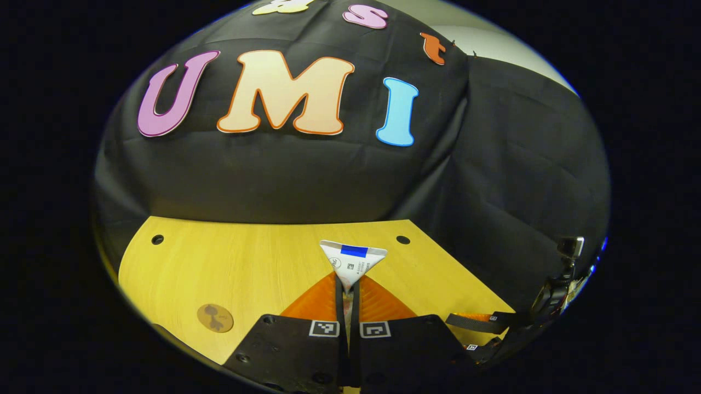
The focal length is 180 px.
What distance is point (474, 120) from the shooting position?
0.582 meters

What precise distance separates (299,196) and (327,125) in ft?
0.859

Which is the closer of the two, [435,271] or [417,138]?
[435,271]

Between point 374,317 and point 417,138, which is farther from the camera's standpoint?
point 417,138

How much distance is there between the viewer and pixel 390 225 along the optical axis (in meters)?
0.660

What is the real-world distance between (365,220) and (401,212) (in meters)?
0.163

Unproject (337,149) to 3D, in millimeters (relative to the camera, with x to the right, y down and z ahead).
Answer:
(-35, -173, 505)

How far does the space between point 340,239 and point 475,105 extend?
92.2cm

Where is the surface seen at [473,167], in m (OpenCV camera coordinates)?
(0.548, -0.163, 0.618)

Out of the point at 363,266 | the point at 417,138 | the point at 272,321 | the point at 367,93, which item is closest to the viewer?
the point at 272,321

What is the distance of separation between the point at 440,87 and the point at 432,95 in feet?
0.281

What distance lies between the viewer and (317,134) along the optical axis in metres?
0.464

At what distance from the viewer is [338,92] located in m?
0.420

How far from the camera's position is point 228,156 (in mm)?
385

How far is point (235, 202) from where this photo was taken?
18.05 inches

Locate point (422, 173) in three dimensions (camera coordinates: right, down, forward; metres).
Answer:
(0.289, -0.120, 0.644)

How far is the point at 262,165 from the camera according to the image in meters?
0.445

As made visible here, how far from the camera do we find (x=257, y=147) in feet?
1.349

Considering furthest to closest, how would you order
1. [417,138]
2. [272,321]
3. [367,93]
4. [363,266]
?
[417,138]
[367,93]
[363,266]
[272,321]

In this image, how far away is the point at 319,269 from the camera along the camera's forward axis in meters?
0.417

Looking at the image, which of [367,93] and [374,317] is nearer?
[374,317]

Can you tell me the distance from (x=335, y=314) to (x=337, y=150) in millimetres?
493

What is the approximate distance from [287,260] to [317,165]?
0.321 m
